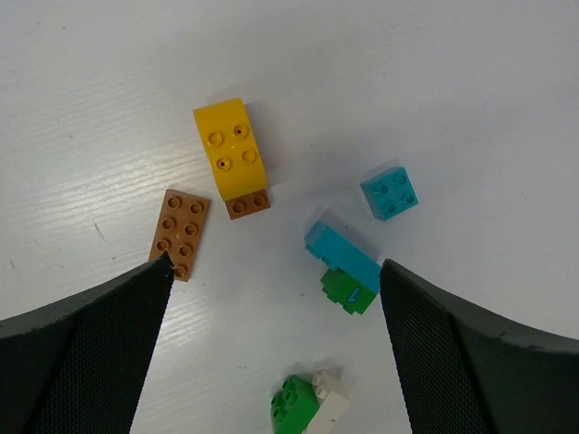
1. what is distance of the green brick at 349,294 to the camera
around 10.5 inches
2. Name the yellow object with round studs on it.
A toy building brick
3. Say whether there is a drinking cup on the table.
No
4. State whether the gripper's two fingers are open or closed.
Open
